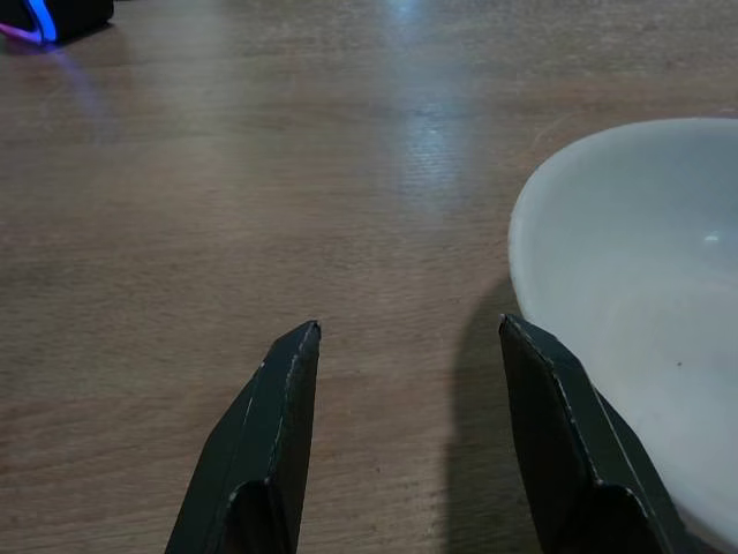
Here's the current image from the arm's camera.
Q: Give the depth of the spot at pixel (x=677, y=90) relative to the camera. Use m. Leave out the unit.
A: 0.266
Q: Given the spot at pixel (x=443, y=199) and the spot at pixel (x=253, y=492), return the one closer to the camera.
A: spot at pixel (x=253, y=492)
Q: I wonder if the spot at pixel (x=149, y=364) is further away from the camera than the spot at pixel (x=355, y=528). (yes/no)
A: yes
Q: Report the depth value at the spot at pixel (x=422, y=405). Use m. Leave out the unit.
A: 0.143
Q: Need depth of the spot at pixel (x=472, y=377) from the camera. Use m. Leave out the unit.
A: 0.149
